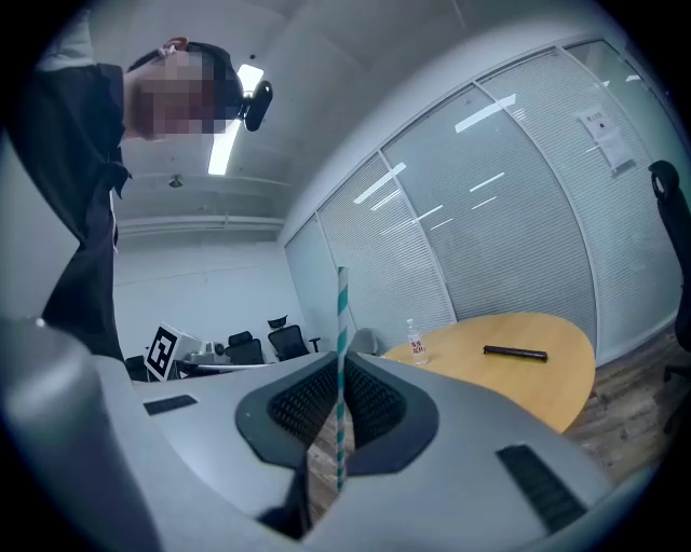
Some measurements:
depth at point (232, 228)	2.2 m.
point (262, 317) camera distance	2.4 m.
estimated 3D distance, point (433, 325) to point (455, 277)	0.5 m.
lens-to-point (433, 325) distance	1.3 m.
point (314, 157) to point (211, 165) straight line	1.3 m.
